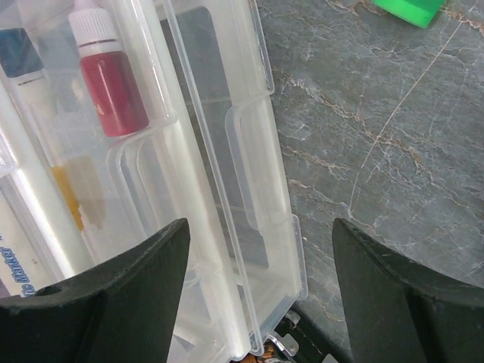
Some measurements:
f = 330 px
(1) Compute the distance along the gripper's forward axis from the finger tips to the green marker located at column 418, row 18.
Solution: ~0.054 metres
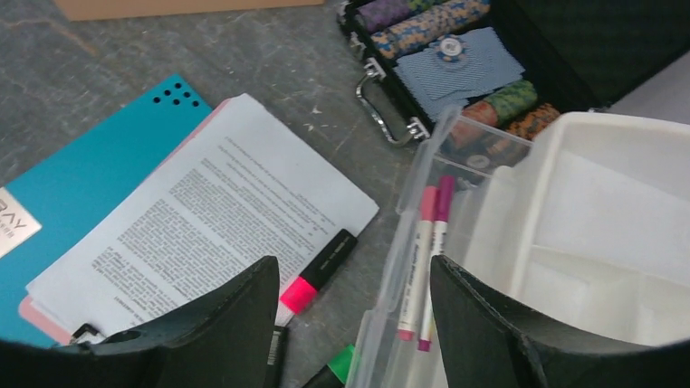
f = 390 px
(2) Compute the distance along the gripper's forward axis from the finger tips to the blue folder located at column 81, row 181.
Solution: ~0.208 metres
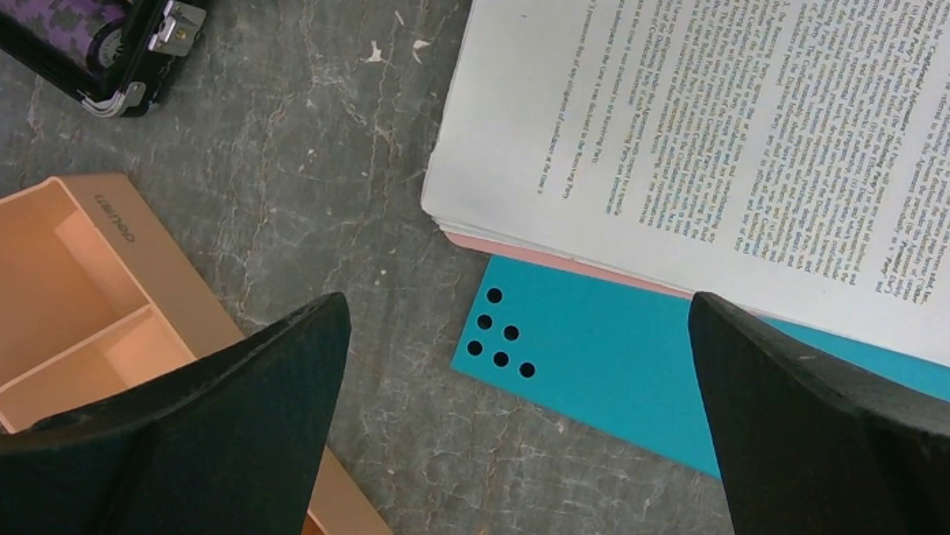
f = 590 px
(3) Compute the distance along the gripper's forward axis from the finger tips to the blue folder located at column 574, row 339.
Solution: ~0.070 metres
